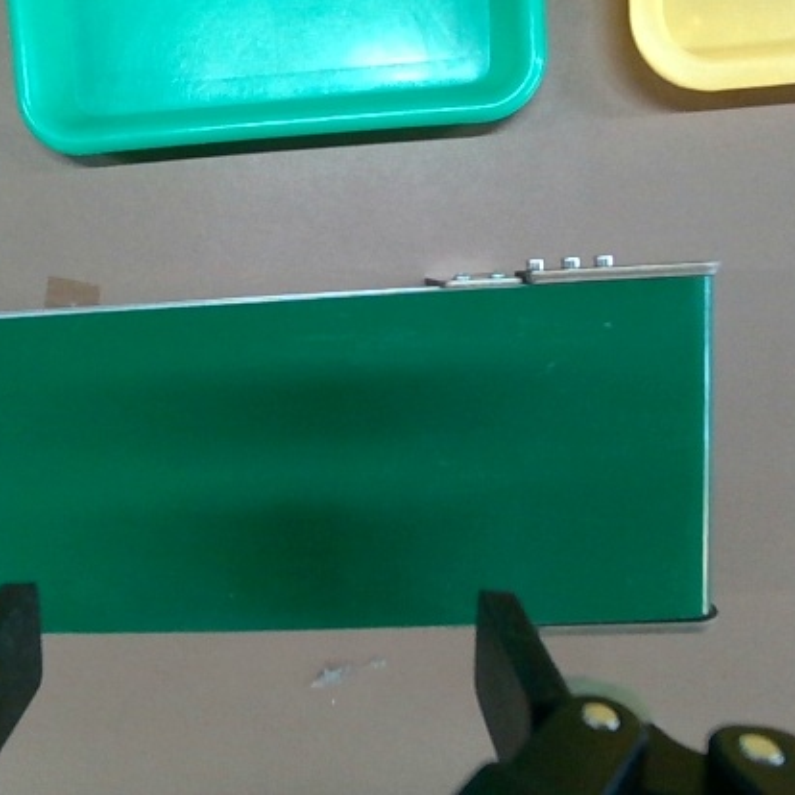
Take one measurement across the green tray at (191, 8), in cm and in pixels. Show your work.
Real span ~ 25.1 cm
Opposite edges: (10, 14), (542, 14)
Span in pixels = 542 - 10 = 532 px
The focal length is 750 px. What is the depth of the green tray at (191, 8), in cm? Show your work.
Distance from the camera = focal length * real span / span in pixels = 750 * 25.1 / 532 = 35.4 cm
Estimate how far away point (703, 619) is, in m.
0.323
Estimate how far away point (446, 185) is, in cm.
37.3
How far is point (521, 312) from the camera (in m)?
0.311
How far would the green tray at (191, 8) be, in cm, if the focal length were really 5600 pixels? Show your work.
Distance from the camera = focal length * real span / span in pixels = 5600 * 25.1 / 532 = 264.2 cm
